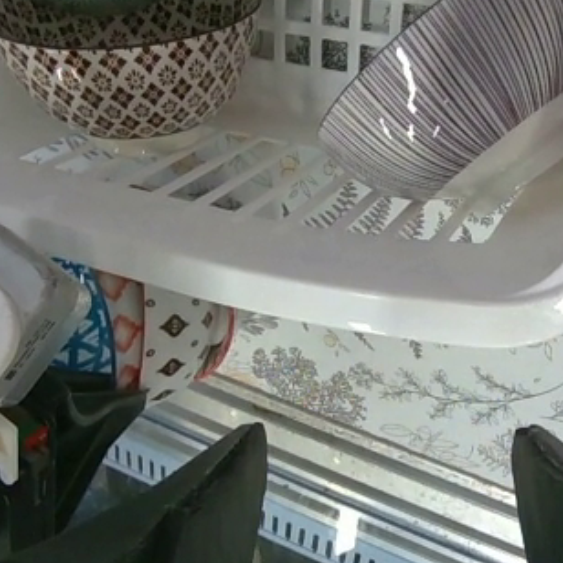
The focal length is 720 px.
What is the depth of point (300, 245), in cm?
25.5
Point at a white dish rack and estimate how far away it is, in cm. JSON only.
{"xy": [223, 218], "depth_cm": 27.5}
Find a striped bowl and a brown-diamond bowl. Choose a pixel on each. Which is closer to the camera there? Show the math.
Striped bowl: at (503, 44), depth ≈ 21.4 cm
Brown-diamond bowl: at (150, 72), depth ≈ 27.5 cm
Comparison: 21.4 < 27.5
Closer: striped bowl
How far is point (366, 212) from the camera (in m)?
0.28
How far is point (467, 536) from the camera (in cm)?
45.9
